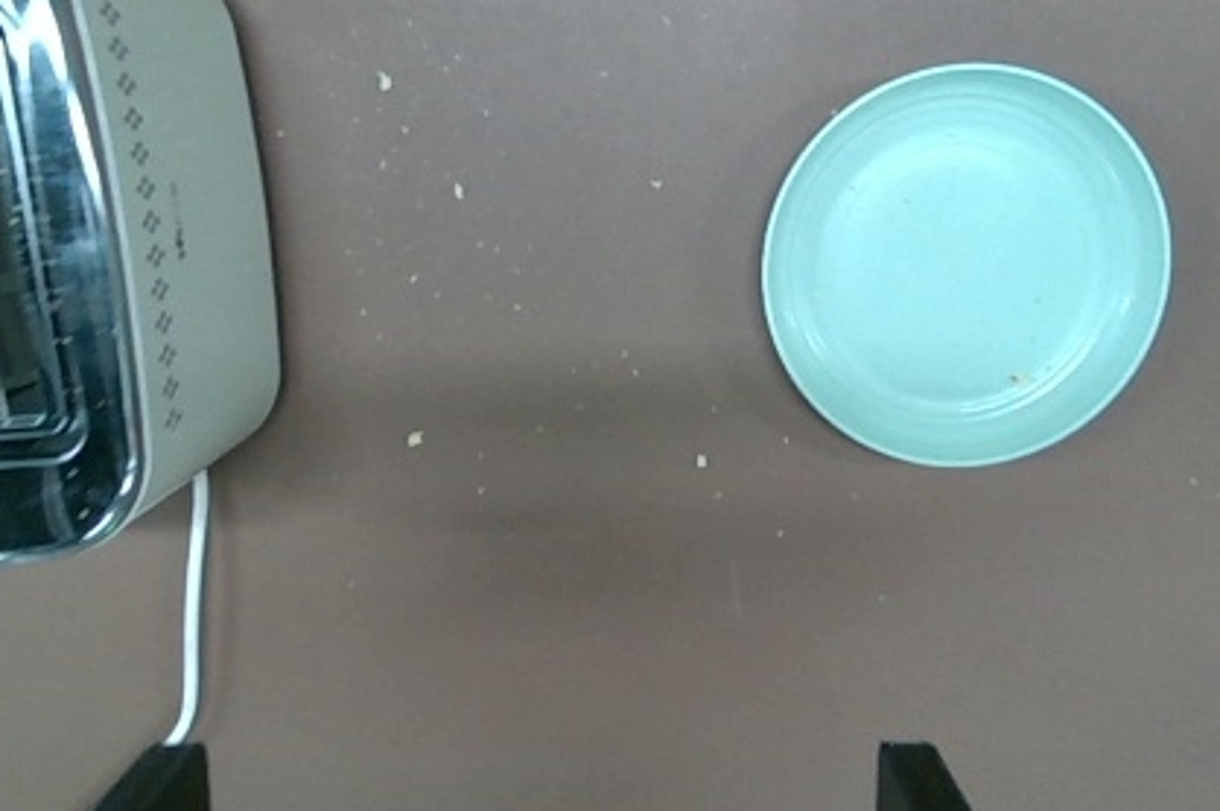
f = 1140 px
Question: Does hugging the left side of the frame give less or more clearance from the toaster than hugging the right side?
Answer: less

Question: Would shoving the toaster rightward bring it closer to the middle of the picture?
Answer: yes

